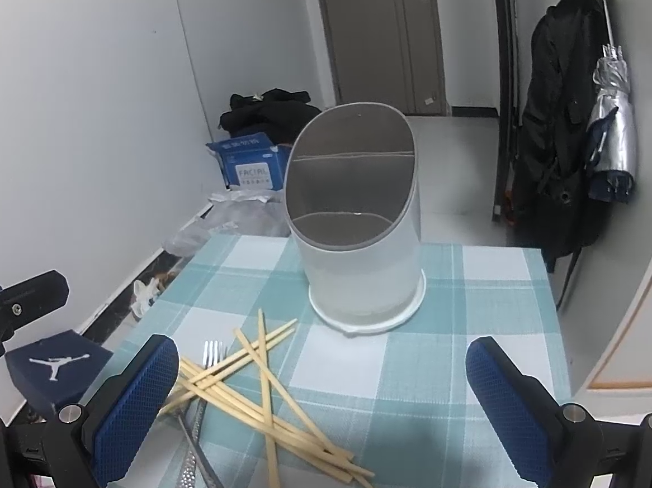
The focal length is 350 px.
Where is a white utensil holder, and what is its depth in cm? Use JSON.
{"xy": [360, 231], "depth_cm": 25.4}
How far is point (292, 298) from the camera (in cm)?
35.3
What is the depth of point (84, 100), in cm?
77.1
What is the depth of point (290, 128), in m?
1.30
